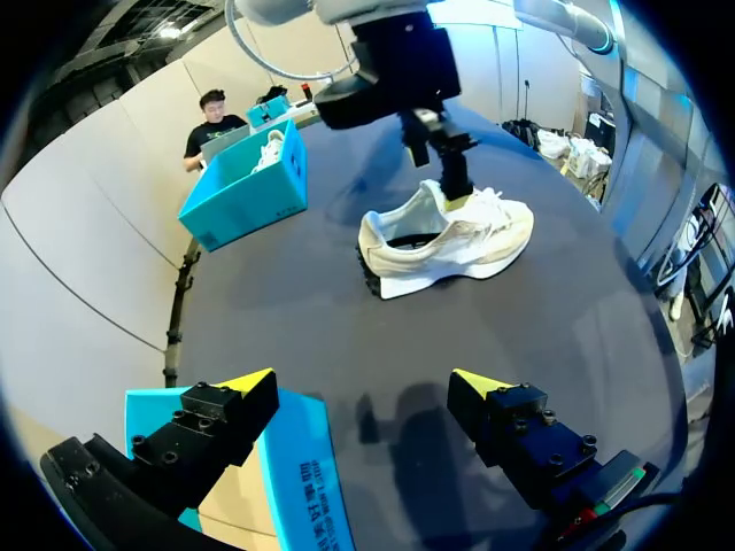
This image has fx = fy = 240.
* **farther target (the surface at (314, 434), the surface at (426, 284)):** the surface at (426, 284)
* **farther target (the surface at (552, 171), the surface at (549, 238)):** the surface at (552, 171)
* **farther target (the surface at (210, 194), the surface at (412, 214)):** the surface at (210, 194)
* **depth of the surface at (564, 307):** 10.7 in
